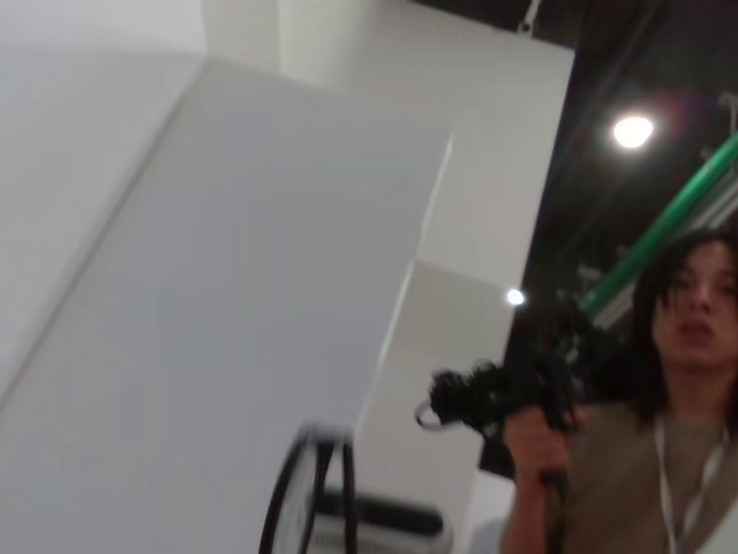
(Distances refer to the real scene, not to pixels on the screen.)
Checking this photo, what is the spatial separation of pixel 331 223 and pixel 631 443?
556mm

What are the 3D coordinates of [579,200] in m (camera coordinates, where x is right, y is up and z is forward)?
(1.471, 0.543, 4.764)

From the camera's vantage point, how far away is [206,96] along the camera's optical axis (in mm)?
1037

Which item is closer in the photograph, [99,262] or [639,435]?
[99,262]

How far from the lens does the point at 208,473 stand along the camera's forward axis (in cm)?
78.6

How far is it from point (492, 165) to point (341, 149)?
144.6 cm

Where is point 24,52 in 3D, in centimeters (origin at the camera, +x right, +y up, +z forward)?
(-31.2, 21.2, 65.7)

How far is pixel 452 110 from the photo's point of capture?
8.090ft

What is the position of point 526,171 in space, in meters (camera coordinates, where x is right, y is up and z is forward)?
(0.555, 0.368, 2.370)

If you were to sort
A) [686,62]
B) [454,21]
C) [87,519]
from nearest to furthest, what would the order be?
[87,519], [454,21], [686,62]

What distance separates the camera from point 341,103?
105.8 cm

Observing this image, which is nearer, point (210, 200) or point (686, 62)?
point (210, 200)

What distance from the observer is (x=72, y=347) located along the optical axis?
0.837 meters

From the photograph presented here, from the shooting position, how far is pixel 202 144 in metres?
0.993

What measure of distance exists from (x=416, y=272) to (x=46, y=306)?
4.696 ft

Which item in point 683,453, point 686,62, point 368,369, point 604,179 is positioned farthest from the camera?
point 604,179

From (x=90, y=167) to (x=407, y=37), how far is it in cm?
199.8

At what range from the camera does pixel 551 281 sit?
225.24 inches

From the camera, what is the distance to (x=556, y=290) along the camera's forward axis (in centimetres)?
574.4

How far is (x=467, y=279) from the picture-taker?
215.8 cm

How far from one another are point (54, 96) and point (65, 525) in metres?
0.447

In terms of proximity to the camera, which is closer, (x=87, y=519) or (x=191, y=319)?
(x=87, y=519)

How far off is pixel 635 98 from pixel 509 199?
2.007 meters
